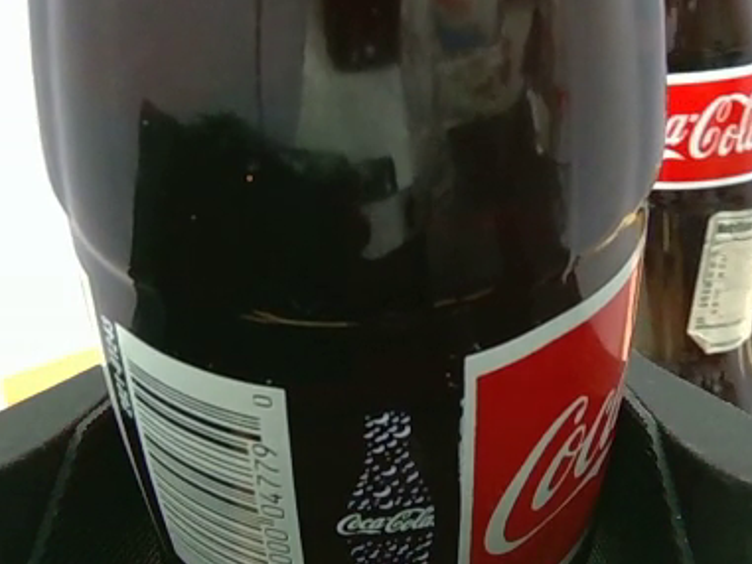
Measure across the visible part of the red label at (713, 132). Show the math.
Real size ≈ 3.4 cm
Opposite edges: (712, 71), (715, 185)
Size in the image = √((715 − 712)² + (185 − 71)²) = 114 px
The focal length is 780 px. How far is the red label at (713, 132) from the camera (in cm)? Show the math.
Distance = focal length × real size ÷ size in the image = 780 × 3.4 ÷ 114 = 23.3 cm
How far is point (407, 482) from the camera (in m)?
0.07
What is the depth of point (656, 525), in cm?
8.2
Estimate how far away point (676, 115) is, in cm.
22.7
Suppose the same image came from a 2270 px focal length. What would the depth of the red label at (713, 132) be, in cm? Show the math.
Distance = focal length × real size ÷ size in the image = 2270 × 3.4 ÷ 114 = 67.7 cm
